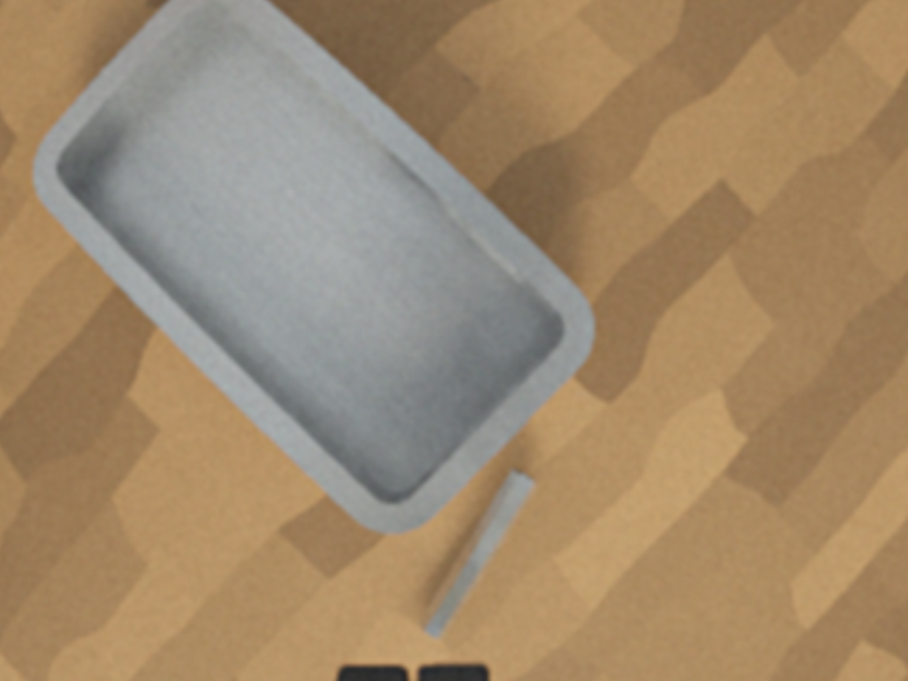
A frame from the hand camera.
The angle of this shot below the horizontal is 90 deg.
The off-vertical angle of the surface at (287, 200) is 90 deg.
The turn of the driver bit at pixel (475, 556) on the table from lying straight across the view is 59 deg.
